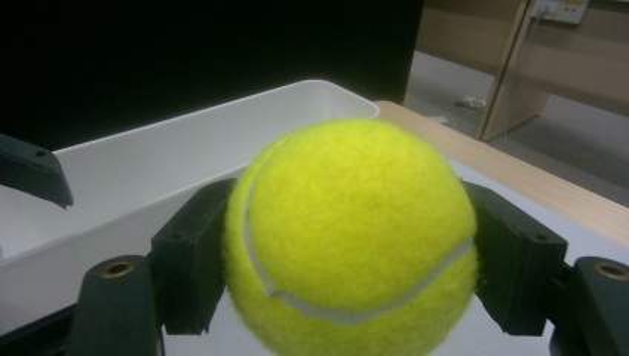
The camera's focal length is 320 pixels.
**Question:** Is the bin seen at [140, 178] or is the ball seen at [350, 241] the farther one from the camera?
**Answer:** bin

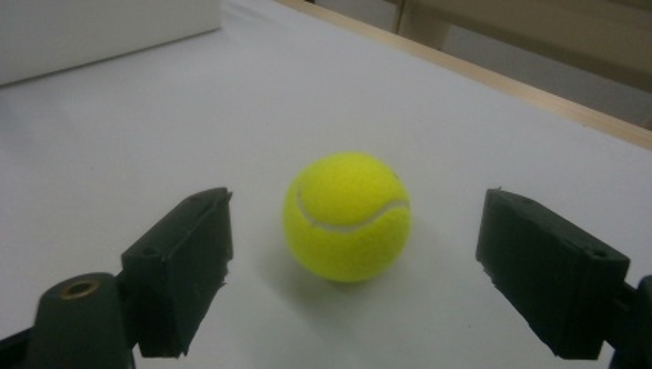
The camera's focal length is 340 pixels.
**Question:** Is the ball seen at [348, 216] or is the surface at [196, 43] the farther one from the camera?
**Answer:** surface at [196, 43]

